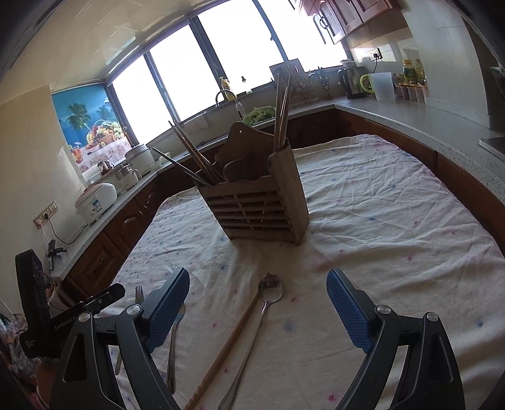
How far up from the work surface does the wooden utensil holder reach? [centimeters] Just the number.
12.5
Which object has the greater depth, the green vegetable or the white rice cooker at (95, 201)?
green vegetable
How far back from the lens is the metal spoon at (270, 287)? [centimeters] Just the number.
22.1
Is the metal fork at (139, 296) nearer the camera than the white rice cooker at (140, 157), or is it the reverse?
metal fork
